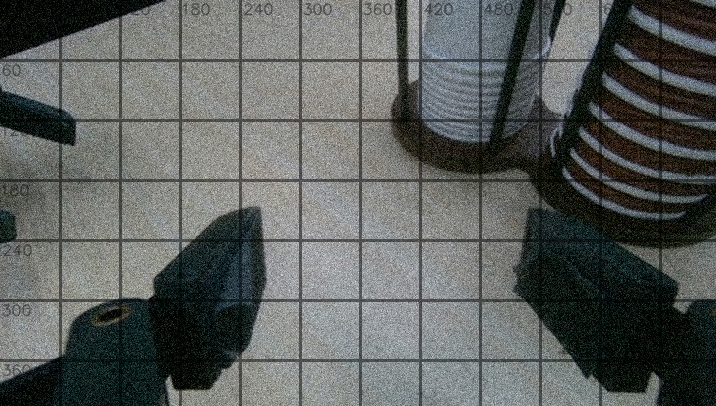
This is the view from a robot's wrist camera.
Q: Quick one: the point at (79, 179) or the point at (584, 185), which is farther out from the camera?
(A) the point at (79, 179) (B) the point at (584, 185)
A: (A) the point at (79, 179)
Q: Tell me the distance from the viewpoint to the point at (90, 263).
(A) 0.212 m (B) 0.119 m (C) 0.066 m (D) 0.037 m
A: (A) 0.212 m
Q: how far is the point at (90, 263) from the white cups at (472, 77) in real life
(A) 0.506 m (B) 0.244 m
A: (B) 0.244 m
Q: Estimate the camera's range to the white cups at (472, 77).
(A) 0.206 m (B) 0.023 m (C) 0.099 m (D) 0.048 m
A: (A) 0.206 m
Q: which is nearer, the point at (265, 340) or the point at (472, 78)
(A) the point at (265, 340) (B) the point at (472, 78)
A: (A) the point at (265, 340)
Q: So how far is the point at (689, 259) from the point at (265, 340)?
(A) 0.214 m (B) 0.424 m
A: (A) 0.214 m
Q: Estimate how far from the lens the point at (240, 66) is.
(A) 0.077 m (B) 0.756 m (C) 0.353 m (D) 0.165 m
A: (C) 0.353 m
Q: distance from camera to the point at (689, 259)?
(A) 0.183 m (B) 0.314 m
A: (A) 0.183 m
